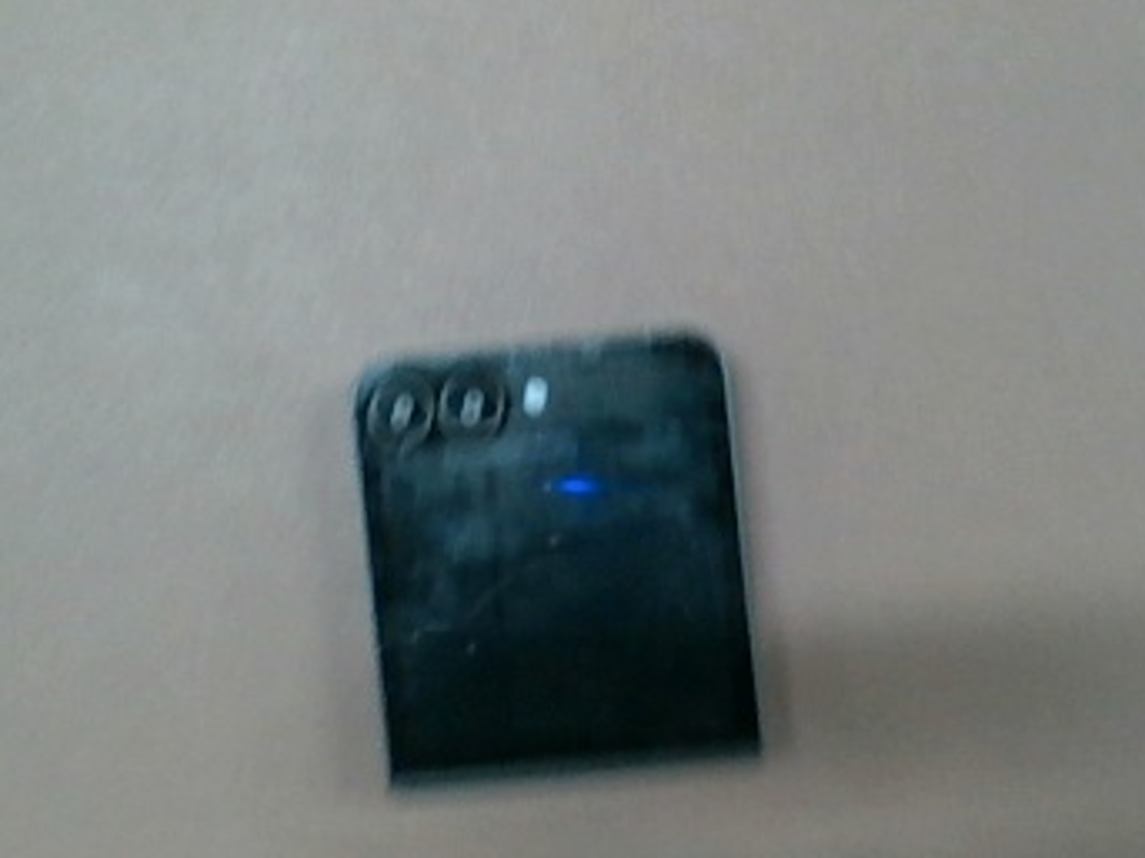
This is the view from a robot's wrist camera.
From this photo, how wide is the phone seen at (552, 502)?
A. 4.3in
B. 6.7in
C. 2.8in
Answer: C.
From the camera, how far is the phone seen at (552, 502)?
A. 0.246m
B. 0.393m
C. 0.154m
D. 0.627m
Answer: A.
